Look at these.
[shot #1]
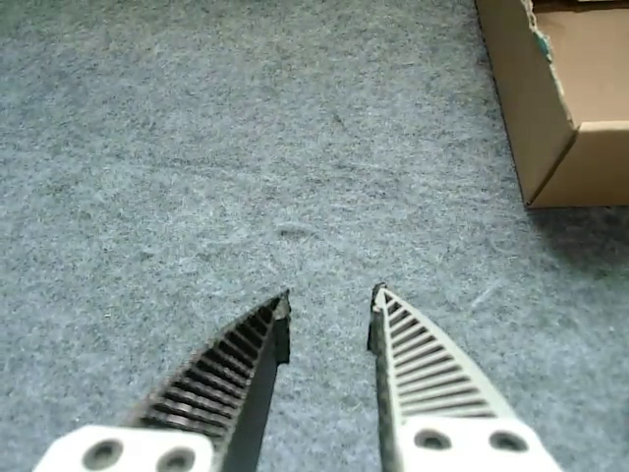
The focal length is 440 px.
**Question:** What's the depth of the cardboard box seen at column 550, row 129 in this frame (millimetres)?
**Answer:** around 163 millimetres

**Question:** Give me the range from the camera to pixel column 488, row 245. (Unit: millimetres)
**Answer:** around 187 millimetres

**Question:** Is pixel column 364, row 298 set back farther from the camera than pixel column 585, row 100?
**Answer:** no

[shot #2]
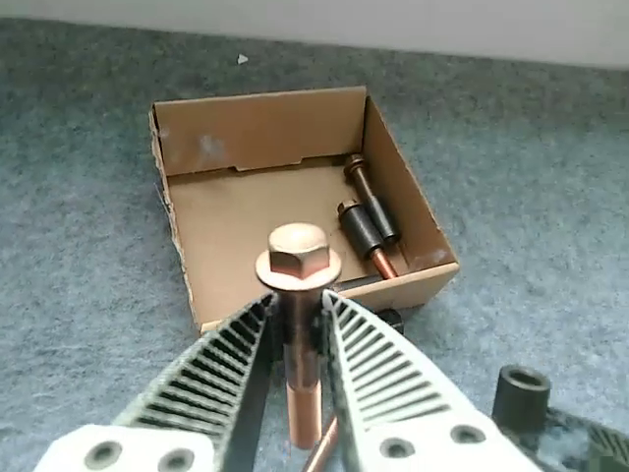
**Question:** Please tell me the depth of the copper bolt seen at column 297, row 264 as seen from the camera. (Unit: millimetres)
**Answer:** around 113 millimetres

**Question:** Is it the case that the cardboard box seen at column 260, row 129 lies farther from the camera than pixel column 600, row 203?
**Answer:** no

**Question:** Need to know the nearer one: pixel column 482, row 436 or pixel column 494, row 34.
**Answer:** pixel column 482, row 436

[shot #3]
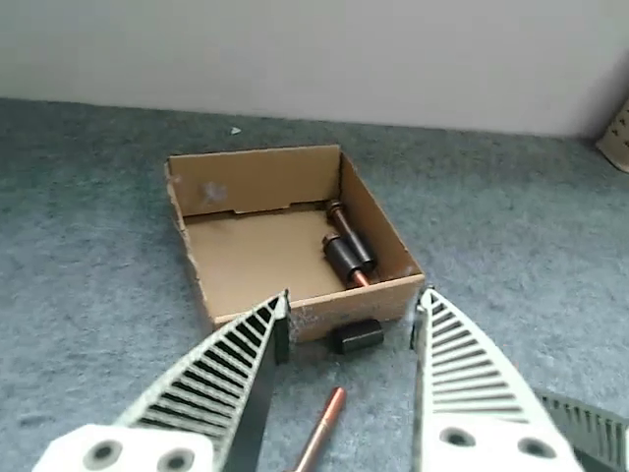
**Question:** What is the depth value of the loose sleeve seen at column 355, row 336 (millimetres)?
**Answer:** around 309 millimetres

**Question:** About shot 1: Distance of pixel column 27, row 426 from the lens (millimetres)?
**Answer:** around 172 millimetres

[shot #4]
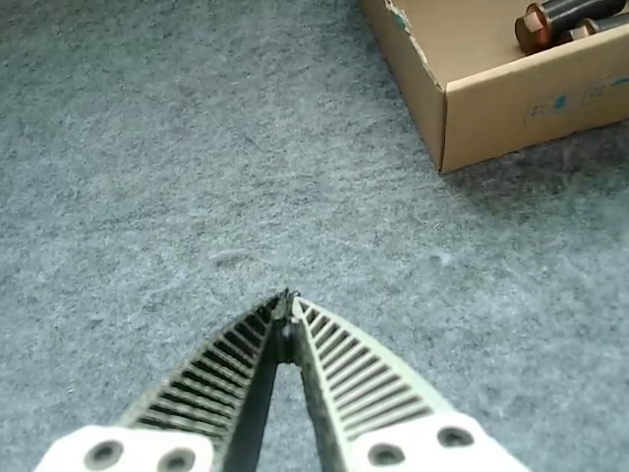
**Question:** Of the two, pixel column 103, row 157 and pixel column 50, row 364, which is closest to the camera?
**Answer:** pixel column 50, row 364

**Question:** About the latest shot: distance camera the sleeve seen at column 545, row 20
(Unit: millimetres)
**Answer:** around 195 millimetres

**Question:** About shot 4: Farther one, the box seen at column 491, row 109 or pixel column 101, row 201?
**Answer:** pixel column 101, row 201

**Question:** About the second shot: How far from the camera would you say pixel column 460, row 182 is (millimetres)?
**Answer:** around 366 millimetres

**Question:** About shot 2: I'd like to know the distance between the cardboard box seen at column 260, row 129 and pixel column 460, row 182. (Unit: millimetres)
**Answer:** around 170 millimetres

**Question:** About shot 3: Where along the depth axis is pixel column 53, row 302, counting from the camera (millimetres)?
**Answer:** around 300 millimetres

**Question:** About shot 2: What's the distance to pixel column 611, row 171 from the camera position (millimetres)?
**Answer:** around 407 millimetres

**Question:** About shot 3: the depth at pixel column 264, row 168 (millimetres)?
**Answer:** around 372 millimetres

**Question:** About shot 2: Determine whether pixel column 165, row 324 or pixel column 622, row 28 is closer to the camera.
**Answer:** pixel column 165, row 324

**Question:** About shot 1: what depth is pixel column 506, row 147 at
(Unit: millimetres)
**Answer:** around 209 millimetres

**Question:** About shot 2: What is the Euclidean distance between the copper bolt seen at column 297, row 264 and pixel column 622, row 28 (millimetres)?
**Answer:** around 523 millimetres

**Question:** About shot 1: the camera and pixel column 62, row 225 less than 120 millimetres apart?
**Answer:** no

